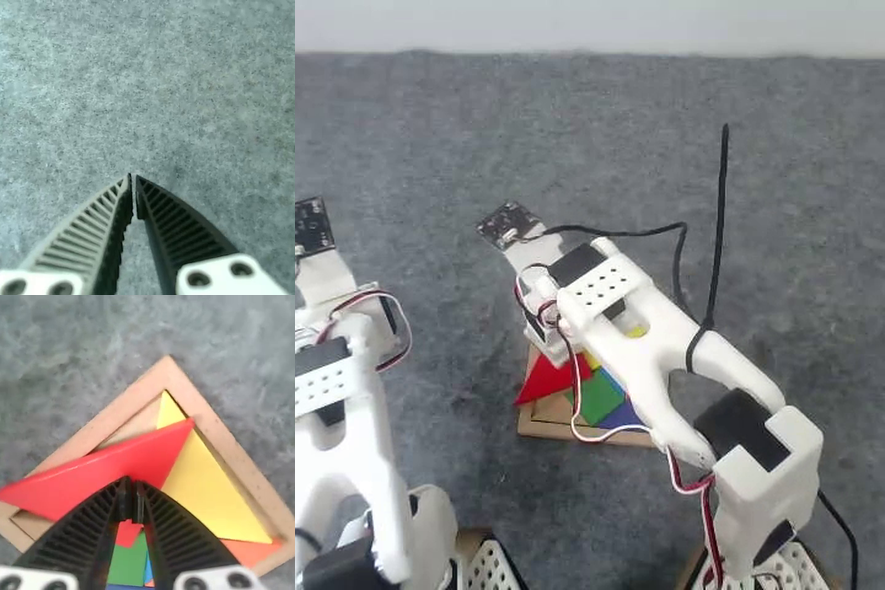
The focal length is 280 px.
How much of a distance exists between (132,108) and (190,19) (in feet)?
0.229

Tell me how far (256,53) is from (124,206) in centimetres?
12.6

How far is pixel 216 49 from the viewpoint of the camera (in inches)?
6.78

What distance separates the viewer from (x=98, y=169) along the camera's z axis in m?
0.161

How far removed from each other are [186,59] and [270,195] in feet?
0.312

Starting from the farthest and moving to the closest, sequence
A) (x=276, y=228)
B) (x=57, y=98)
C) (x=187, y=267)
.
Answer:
(x=57, y=98), (x=276, y=228), (x=187, y=267)

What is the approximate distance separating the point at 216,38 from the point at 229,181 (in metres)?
0.090

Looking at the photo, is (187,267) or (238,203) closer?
(187,267)

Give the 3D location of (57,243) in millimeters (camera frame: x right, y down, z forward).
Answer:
(-28, 30, 89)

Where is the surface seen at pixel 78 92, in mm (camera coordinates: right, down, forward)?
(-42, -33, 170)

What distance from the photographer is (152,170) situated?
15.9cm

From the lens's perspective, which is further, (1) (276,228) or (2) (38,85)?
(2) (38,85)

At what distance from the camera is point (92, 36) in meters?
0.177

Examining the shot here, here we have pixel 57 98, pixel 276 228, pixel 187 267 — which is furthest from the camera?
pixel 57 98

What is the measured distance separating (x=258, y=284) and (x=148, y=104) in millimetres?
119

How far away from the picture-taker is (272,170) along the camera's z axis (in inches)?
6.12

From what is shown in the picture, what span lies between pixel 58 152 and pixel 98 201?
0.066 m

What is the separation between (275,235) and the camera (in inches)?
5.84

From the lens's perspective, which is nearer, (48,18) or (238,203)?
(238,203)

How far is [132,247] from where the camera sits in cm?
15.1

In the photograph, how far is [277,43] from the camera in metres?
0.171

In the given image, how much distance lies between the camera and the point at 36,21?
182 millimetres

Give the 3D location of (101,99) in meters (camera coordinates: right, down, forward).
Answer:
(-0.028, -0.029, 0.169)
